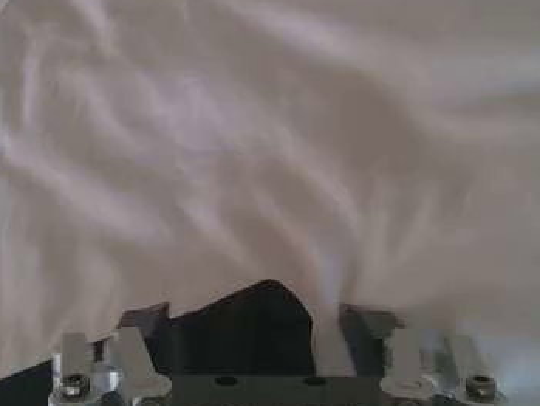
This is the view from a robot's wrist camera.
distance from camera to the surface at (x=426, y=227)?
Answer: 21.7cm
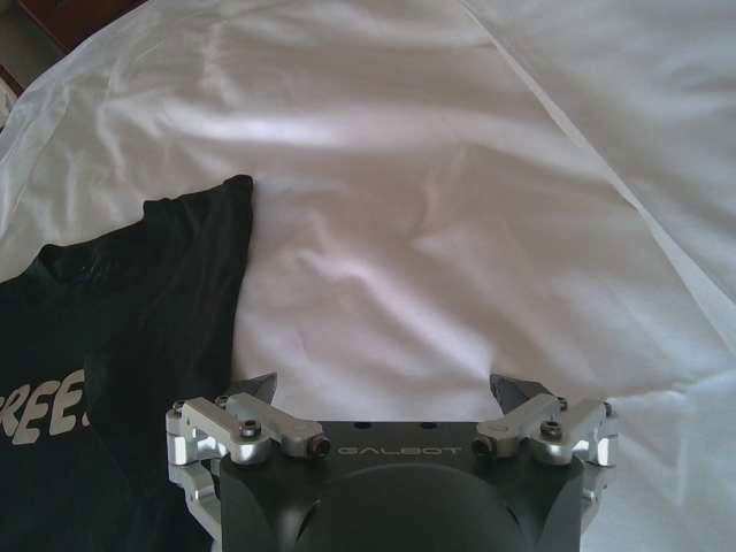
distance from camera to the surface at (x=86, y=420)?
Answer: 35.1cm
